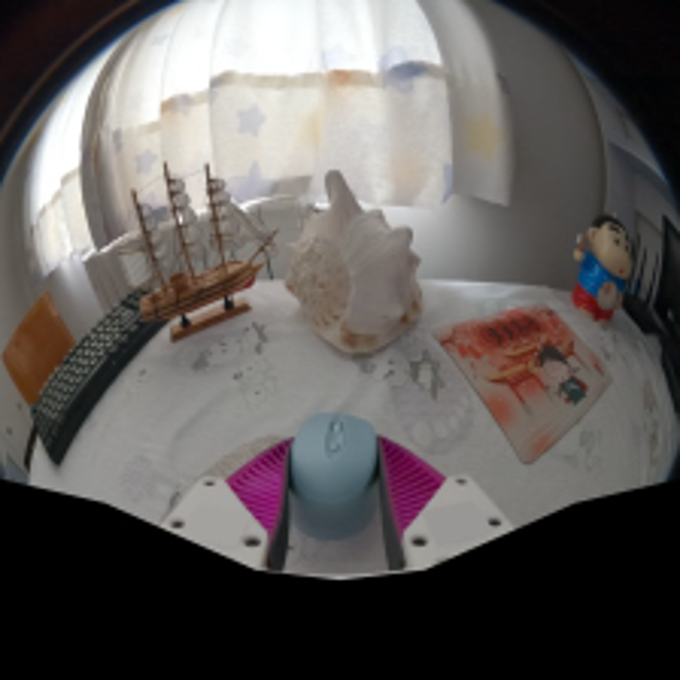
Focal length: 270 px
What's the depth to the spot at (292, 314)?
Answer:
approx. 0.365 metres
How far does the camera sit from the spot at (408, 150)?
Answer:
approx. 0.378 metres
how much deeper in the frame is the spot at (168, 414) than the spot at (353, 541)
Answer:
approx. 0.083 metres
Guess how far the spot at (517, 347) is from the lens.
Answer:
approx. 0.294 metres
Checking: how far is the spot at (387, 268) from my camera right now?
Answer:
approx. 0.258 metres
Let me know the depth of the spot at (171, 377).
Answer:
approx. 0.274 metres
